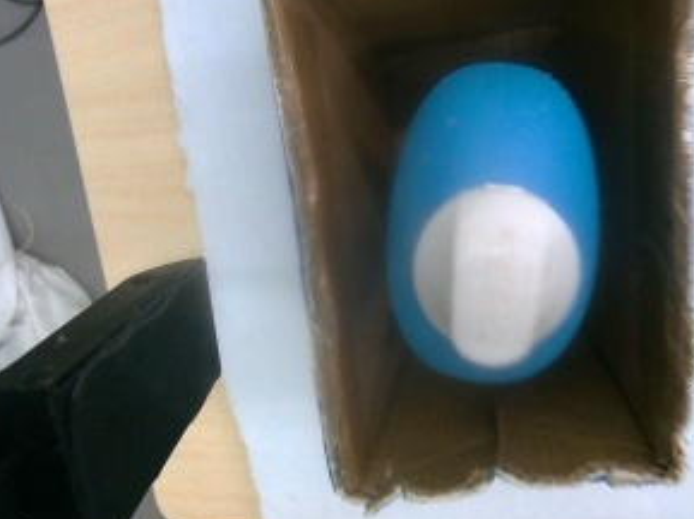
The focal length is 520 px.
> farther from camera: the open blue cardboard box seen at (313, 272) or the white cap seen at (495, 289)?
The open blue cardboard box
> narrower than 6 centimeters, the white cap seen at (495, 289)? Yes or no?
Yes
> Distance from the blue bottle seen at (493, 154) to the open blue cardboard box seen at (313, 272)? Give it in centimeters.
~5.7 centimeters
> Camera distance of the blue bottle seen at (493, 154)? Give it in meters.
~0.111 meters
